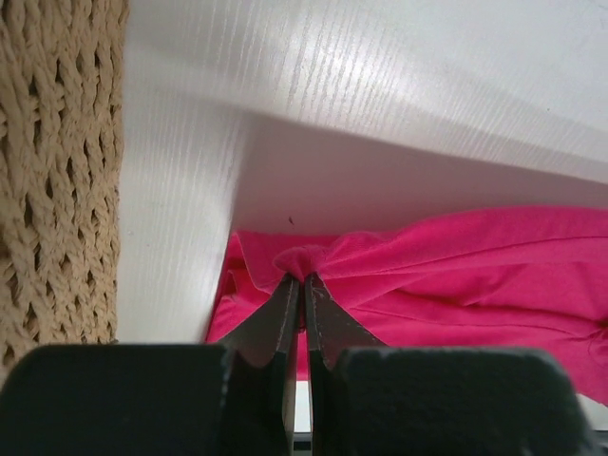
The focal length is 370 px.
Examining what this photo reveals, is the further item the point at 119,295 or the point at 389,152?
the point at 119,295

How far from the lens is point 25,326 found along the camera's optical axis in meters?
0.13

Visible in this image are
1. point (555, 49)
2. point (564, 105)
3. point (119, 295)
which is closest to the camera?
point (555, 49)

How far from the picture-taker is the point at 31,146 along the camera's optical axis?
0.358ft

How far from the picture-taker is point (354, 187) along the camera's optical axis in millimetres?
246

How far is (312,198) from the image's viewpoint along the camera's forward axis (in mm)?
245

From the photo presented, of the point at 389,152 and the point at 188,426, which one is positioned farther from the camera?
the point at 389,152

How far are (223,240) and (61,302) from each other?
11.3cm

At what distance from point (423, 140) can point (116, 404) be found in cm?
23.4

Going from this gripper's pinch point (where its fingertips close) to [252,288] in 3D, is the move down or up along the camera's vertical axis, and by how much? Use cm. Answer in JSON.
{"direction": "down", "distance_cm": 2.1}

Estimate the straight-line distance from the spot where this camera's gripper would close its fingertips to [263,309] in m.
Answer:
0.05

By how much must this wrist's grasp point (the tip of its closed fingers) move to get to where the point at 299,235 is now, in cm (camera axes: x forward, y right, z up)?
(11.2, -0.3, 1.6)

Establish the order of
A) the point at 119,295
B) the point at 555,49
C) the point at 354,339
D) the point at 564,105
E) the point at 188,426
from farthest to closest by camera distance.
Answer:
the point at 119,295 → the point at 564,105 → the point at 555,49 → the point at 354,339 → the point at 188,426

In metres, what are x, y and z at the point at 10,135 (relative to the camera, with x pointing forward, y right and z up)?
(0.098, -0.079, 0.026)

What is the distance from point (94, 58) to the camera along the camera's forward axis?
148 millimetres

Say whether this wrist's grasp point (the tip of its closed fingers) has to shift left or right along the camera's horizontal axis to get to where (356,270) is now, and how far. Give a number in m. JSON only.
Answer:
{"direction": "right", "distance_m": 0.034}

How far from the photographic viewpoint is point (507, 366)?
3.1 cm

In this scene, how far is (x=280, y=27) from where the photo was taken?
18.5 centimetres

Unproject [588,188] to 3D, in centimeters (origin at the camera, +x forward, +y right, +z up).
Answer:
(27.7, 21.3, 3.4)

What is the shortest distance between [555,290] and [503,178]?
15.1 centimetres

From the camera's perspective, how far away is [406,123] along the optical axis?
0.23m

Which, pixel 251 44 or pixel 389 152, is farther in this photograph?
pixel 389 152

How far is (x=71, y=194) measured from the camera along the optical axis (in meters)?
0.14

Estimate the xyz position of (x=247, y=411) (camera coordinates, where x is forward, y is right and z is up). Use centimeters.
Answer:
(4.2, -0.7, -2.0)

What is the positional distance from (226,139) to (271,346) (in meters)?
0.16

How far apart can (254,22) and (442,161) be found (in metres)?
0.14

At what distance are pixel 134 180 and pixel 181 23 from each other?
9.1 centimetres
